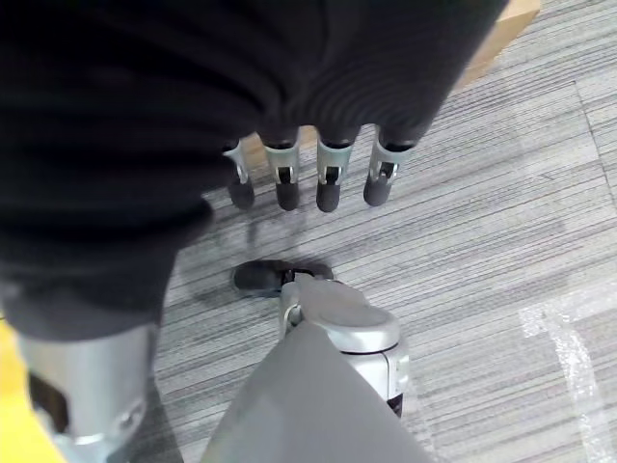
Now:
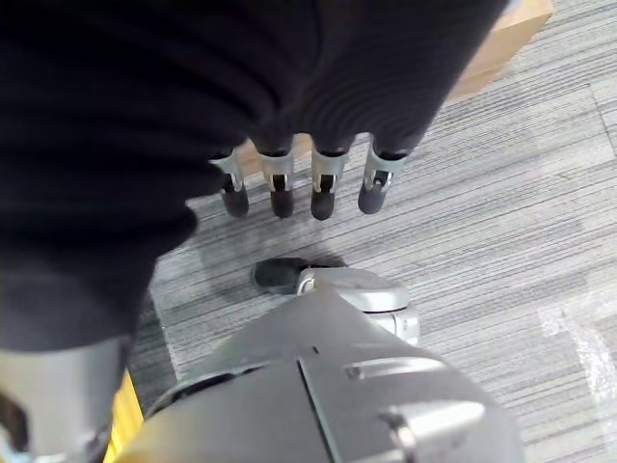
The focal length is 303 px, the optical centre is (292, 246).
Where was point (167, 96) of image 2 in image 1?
on the gripper
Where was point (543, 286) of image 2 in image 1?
[524, 287]
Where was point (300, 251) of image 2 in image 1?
[282, 253]
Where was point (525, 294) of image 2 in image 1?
[507, 295]
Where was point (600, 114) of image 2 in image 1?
[584, 113]
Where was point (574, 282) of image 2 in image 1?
[554, 282]
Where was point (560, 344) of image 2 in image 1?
[540, 345]
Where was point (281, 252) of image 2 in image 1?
[263, 254]
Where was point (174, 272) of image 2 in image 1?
hidden
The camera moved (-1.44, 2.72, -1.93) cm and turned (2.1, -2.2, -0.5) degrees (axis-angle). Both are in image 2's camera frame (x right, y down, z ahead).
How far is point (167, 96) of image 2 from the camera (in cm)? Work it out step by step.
In image 1: it moves with the camera, so can't triangulate
Depth ≈ 4.9 cm
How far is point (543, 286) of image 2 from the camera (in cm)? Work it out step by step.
In image 1: (524, 287)
Lens distortion: small
With the camera's turn undone = (524, 287) rotated by (-2.1, 2.2, 0.5) degrees = (544, 302)
Parallax in y = 302 − 286 = 16 px
Pixels from centre = 302 − 246 = 56 px
Depth = (focal length × move down − pixels from centre × move ahead) ÷ parallax = (303 × 2.72 − 56 × (-1.93)) ÷ 16 = (824.16 − (-108.08)) ÷ 16 = 932.24 ÷ 16 = 58.3 cm
